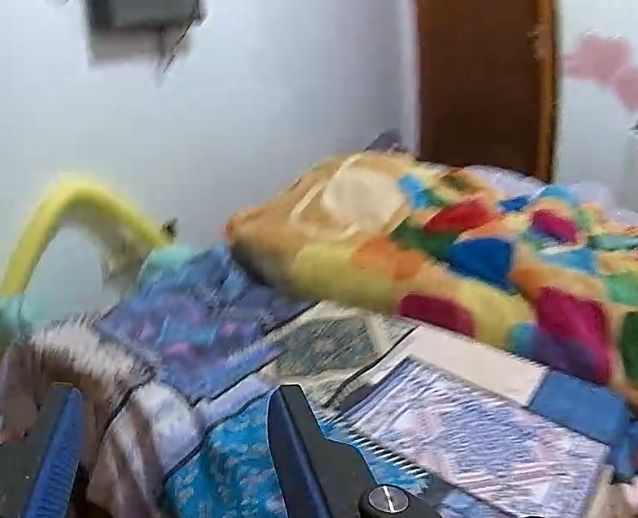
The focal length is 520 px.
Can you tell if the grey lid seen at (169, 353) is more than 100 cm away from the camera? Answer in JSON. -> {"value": null}
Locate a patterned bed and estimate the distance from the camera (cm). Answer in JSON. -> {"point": [441, 440], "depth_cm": 60}
